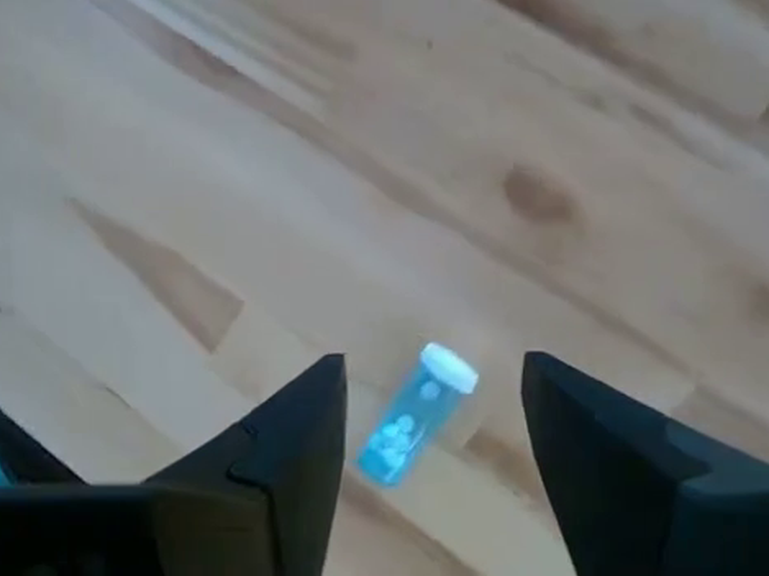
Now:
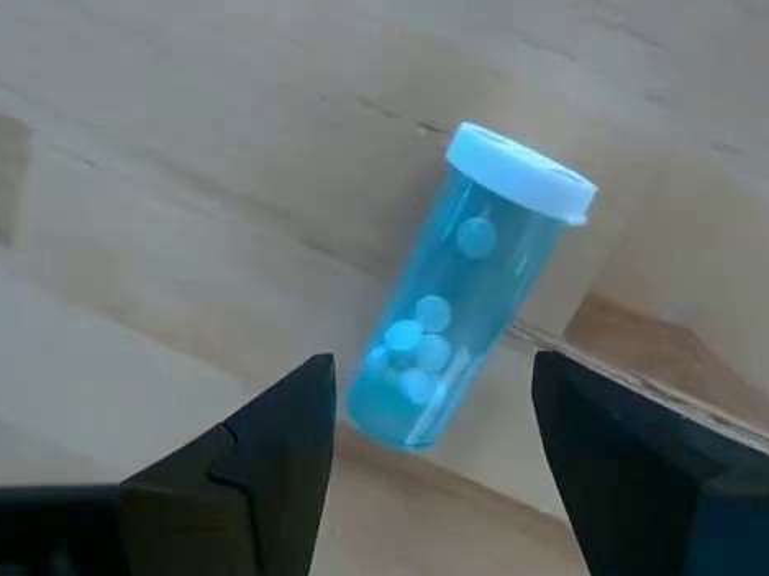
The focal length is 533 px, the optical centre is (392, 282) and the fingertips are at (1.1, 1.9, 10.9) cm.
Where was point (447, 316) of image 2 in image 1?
[411, 425]
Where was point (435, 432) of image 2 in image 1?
[397, 479]
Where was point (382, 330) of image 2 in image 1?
[380, 427]
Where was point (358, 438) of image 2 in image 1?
[357, 478]
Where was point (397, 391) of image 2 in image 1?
[381, 457]
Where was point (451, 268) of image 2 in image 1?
[416, 403]
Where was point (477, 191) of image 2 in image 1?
[429, 371]
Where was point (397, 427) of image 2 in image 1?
[380, 473]
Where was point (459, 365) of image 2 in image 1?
[412, 450]
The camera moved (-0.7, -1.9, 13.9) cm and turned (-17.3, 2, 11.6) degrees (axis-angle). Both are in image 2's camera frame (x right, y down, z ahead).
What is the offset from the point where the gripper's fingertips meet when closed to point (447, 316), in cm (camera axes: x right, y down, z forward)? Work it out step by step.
Same point in image 1: (411, 425)
Lens distortion: small
With the camera's turn undone = (411, 425) rotated by (17.3, -2, -11.6) degrees = (403, 257)
Disparity in y = 257 - 316 = -59 px
Pixels from centre = 257 - 282 = -25 px
Depth = (focal length * move down - pixels from centre * move ahead) / disparity = (533 * (-1.9) - (-25) * 13.9) / (-59) = (-1012.7 - (-347.5)) / (-59) = -665.2 / (-59) = 11.3 cm
Right of the camera = (x - centre x) * depth / focal length = (447 - 392) * 11.3 / 533 = 1.2 cm
Down from the camera = (y - centre y) * depth / focal length = (316 - 282) * 11.3 / 533 = 0.7 cm
Offset = (right, down, depth) - fingertips = (1.2, 0.7, 11.3) - (1.1, 1.9, 10.9) = (0.1, -1.2, 0.4) cm
Between the fingers? maybe
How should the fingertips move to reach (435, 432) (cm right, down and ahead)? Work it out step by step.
Same point in image 1: (397, 479)
Lens distortion: small
With the camera's turn undone = (397, 479) rotated by (17.3, -2, -11.6) degrees = (400, 308)
Disparity in y = 308 - 432 = -124 px
Pixels from centre = 308 - 282 = 26 px
Depth = (focal length * move down - pixels from centre * move ahead) / disparity = (533 * (-1.9) - 26 * 13.9) / (-124) = (-1012.7 - 361.4) / (-124) = -1374.1 / (-124) = 11.1 cm
Right of the camera = (x - centre x) * depth / focal length = (435 - 392) * 11.1 / 533 = 0.9 cm
Down from the camera = (y - centre y) * depth / focal length = (432 - 282) * 11.1 / 533 = 3.1 cm
Offset = (right, down, depth) - fingertips = (0.9, 3.1, 11.1) - (1.1, 1.9, 10.9) = (-0.2, 1.2, 0.2) cm
Between the fingers? maybe
